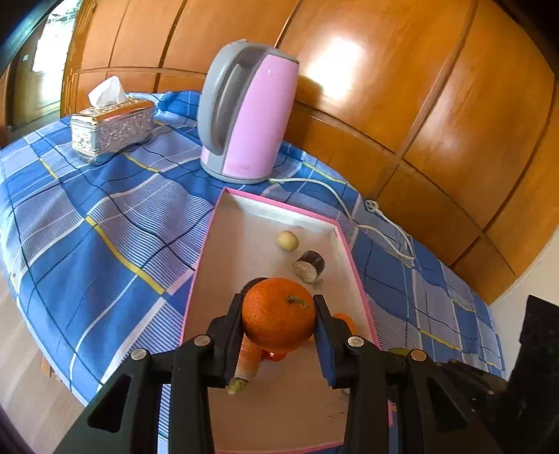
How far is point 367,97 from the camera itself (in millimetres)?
387

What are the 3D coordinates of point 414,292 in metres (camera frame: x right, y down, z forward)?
(0.264, 0.096, 0.345)

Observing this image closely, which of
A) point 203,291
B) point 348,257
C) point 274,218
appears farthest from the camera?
point 274,218

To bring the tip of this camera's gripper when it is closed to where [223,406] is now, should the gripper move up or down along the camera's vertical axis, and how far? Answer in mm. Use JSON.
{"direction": "down", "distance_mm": 93}

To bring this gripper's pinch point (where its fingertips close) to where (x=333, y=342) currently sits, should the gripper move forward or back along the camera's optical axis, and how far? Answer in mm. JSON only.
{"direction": "back", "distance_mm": 53}

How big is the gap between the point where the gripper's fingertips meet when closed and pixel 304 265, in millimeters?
125

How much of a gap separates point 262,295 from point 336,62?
1.760 ft

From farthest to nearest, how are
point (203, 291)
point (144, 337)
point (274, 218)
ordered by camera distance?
point (274, 218), point (203, 291), point (144, 337)

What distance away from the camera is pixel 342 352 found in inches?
2.87

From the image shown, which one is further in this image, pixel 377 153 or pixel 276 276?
pixel 377 153

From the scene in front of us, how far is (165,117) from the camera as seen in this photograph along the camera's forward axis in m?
0.487

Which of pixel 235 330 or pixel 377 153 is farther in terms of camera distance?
pixel 377 153

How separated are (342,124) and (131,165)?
46.8 cm

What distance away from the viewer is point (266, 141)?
0.331m

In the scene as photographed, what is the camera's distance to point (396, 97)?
0.360 metres

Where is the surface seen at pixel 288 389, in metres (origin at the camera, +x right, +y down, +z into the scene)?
(0.009, 0.130, 0.158)

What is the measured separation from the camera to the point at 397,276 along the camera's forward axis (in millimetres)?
353

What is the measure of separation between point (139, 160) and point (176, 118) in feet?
0.874

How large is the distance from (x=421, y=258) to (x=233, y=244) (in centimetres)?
47.4

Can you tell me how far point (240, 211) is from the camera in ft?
1.003

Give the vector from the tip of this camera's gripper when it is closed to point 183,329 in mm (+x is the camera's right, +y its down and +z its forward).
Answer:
(-69, 30, 8)

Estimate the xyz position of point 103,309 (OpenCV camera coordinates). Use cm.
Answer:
(-15.8, 6.1, 14.1)

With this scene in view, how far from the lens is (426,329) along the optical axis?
11.50 inches

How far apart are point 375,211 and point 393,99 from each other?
29.7 cm

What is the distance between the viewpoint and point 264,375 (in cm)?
16.1

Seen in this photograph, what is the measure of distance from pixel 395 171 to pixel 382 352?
0.526m

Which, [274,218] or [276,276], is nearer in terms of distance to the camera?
[276,276]
